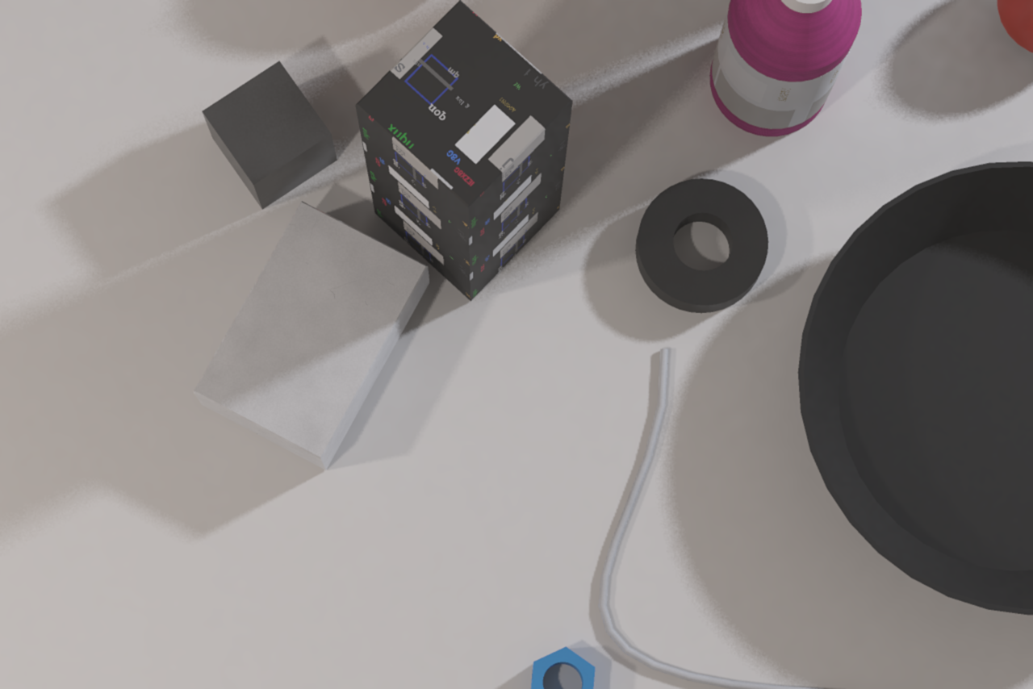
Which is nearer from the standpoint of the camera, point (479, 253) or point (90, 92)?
point (479, 253)

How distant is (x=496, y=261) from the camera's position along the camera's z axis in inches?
47.72

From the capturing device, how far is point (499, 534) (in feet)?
3.981

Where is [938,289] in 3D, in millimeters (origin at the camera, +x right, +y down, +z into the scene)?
(228, -30, 1240)

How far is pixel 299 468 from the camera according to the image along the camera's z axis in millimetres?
1219

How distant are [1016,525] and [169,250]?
0.477m

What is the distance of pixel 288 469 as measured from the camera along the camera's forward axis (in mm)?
1219

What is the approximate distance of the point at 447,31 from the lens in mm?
1066

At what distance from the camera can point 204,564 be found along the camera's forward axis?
120.8cm

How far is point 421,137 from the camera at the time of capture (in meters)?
1.055

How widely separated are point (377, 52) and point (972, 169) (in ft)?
1.084

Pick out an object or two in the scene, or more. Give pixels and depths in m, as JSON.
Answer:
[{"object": "box", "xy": [465, 148], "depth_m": 1.054}]

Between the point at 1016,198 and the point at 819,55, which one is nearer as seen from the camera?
the point at 819,55

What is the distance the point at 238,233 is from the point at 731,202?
268 millimetres

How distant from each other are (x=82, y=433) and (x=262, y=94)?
20.4 cm

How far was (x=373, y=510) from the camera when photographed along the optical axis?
1.215 m

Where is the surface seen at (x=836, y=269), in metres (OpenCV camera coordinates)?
(0.168, -0.040, 1.201)
